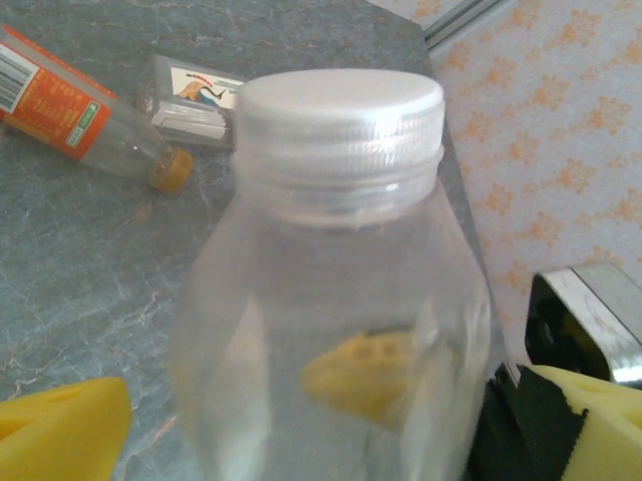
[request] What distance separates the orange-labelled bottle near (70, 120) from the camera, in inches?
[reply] The orange-labelled bottle near (70, 120) sits about 10.7 inches away.
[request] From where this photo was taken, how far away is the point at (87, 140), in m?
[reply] 0.282 metres, roughly.
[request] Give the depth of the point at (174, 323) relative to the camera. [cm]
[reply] I'd say 33.8 centimetres.
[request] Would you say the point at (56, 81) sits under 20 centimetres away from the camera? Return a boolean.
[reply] false
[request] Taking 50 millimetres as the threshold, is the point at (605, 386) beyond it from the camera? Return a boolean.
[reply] true
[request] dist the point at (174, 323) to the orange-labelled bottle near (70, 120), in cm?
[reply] They're about 17.5 centimetres apart.
